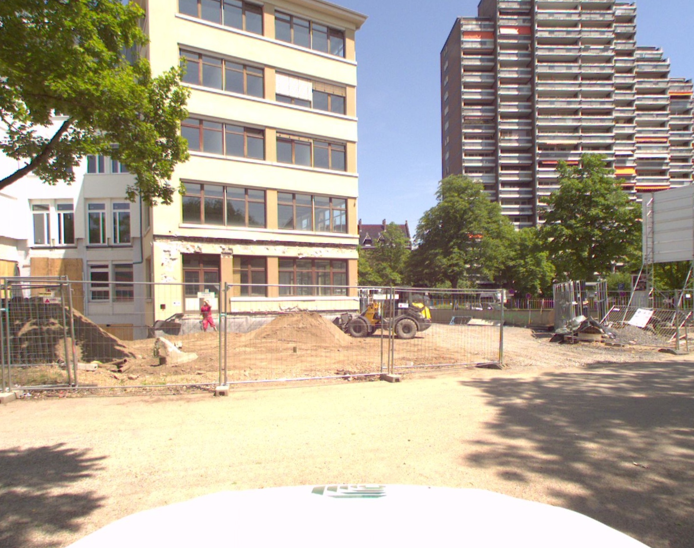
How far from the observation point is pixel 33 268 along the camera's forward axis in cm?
3079

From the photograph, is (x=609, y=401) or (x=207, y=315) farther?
(x=207, y=315)

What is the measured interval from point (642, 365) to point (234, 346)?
13.2 metres

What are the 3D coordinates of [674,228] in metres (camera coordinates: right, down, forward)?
(15.87, -2.14, 22.47)

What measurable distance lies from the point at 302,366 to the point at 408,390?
3.91 m

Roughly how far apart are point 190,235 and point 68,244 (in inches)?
424

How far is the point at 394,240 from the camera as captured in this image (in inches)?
1988

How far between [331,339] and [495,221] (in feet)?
92.8

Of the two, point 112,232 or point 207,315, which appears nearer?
point 207,315

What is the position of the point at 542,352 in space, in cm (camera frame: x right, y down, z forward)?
(664, 265, 1542)

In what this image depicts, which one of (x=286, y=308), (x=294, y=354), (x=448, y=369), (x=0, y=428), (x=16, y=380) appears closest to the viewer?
(x=0, y=428)

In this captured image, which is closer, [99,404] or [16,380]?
[99,404]

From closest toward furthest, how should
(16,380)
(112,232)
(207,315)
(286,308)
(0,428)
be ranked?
(0,428)
(16,380)
(207,315)
(286,308)
(112,232)

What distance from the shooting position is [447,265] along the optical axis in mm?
38674

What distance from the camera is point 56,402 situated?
7.33 m

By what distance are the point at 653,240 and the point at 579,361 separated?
47.3 feet

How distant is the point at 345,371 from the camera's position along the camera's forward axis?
32.8 feet

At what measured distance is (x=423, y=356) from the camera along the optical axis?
45.1 feet

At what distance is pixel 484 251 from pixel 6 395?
1421 inches

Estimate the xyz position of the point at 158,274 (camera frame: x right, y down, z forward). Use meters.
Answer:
(-10.57, 0.06, 25.57)

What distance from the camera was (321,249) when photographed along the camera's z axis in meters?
30.7

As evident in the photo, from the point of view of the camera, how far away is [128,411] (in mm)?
6750

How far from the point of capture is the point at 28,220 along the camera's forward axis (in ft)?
102
